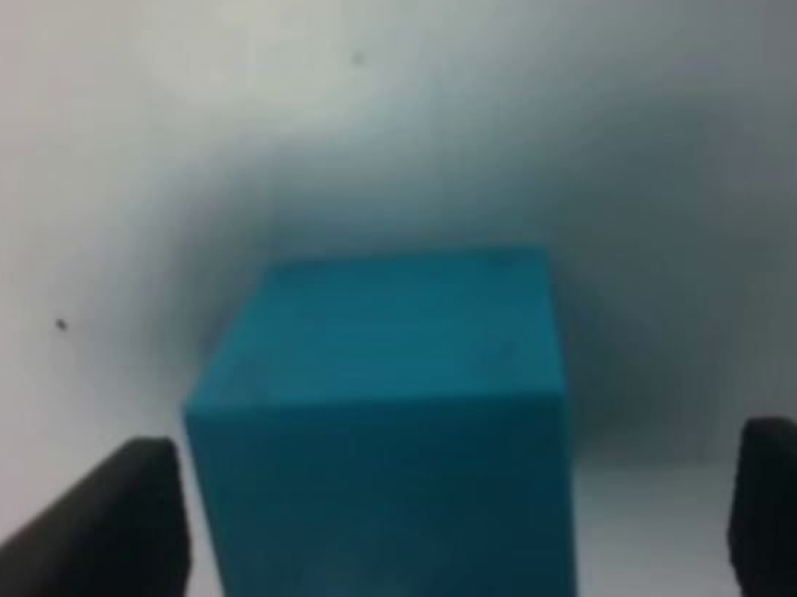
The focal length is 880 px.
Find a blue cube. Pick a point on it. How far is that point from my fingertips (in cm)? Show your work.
Where the fingertips would meet: pixel (440, 470), depth ≈ 12.0 cm
Blue cube: pixel (390, 409), depth ≈ 9.1 cm
Forward = object depth − fingertip depth = 9.1 − 12.0 = -2.9 cm
Right of the fingertips ≈ -0.6 cm
Down from the fingertips ≈ -1.4 cm
Distance = √(forward² + right² + down²) = √((-2.9)² + (-0.6)² + (-1.4)²) = 3.3 cm
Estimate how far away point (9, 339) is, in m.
0.120
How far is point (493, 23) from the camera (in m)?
0.106
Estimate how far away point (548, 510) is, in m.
0.094
